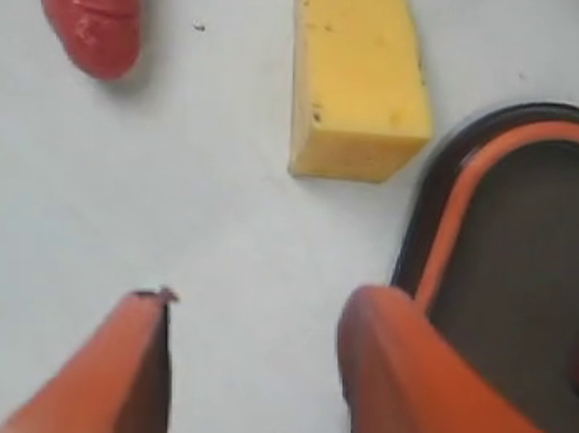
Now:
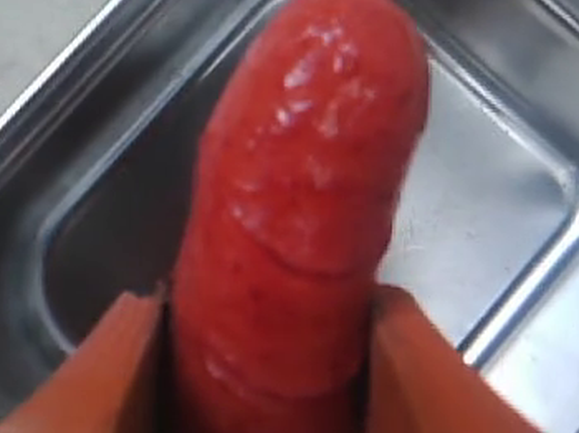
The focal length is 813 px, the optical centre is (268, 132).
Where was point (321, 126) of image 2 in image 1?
moved
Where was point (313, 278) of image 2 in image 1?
moved
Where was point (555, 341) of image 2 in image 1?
out of view
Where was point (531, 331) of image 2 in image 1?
out of view
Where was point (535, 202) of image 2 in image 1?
out of view
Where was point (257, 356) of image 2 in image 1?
moved
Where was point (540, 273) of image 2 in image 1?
out of view
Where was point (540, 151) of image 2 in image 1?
out of view
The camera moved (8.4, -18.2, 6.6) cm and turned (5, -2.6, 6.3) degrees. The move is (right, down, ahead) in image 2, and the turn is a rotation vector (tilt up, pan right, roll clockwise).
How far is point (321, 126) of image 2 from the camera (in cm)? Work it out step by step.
Match in image 1: it moved, so can't triangulate
Estimated depth ~ 9.1 cm
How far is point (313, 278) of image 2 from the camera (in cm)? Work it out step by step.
Match in image 1: it moved, so can't triangulate
Estimated depth ~ 9.4 cm
